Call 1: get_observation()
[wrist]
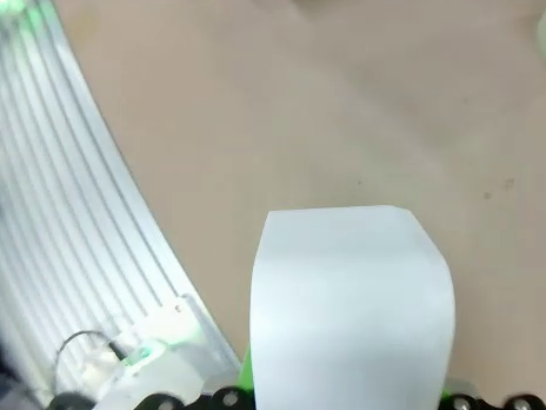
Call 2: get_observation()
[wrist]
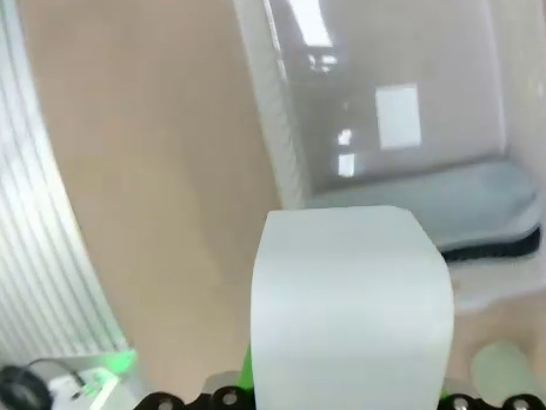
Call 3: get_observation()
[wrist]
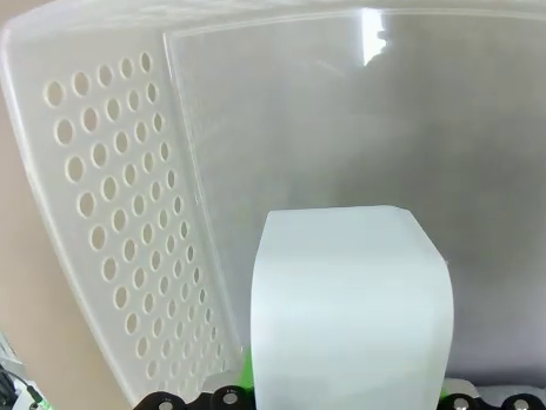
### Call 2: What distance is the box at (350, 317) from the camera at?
7.8 cm.

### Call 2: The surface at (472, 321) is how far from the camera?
37.6 cm.

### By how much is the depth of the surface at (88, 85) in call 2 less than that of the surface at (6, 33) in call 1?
17.5 cm.

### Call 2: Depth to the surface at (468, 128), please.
32.5 cm.

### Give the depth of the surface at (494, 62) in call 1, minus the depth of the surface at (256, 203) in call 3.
11.0 cm.

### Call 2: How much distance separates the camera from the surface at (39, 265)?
50.9 cm.

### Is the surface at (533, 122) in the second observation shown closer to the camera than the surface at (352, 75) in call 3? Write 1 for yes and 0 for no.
0

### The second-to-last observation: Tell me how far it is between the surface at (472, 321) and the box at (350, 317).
36.0 cm.

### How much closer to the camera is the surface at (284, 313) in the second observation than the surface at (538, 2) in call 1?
19.9 cm.

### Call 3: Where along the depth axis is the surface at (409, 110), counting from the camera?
14.5 cm.

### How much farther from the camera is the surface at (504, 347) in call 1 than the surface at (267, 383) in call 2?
21.9 cm.

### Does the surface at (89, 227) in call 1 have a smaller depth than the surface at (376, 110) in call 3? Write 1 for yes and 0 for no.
0

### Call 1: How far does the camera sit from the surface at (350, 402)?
8.2 cm.

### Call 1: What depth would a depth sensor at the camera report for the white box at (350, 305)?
8.0 cm.

